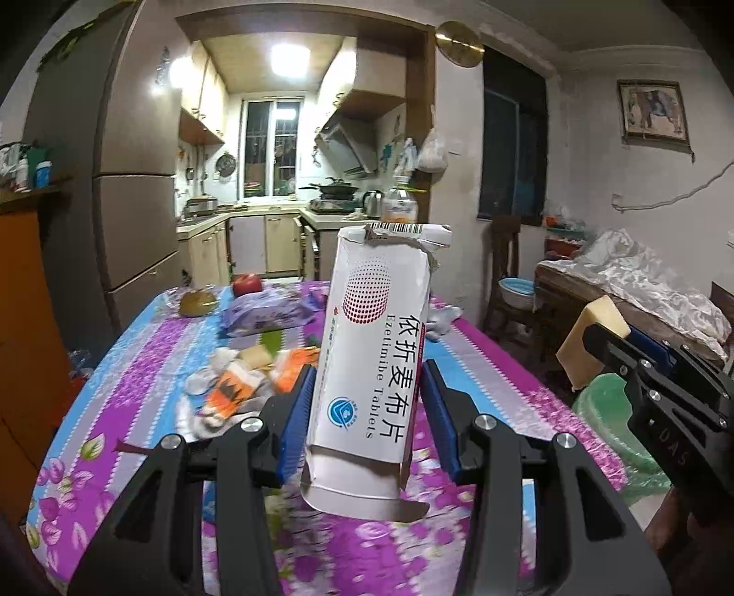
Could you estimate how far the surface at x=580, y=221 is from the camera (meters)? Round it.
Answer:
~1.56 m.
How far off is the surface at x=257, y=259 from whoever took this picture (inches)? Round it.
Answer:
~115 in.
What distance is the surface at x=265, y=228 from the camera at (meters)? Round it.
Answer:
~2.81 m.
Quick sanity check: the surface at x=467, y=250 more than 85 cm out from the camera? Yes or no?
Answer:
Yes.
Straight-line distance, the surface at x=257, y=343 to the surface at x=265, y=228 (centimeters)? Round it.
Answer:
~267 cm.
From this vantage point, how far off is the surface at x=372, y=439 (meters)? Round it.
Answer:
~0.09 m.
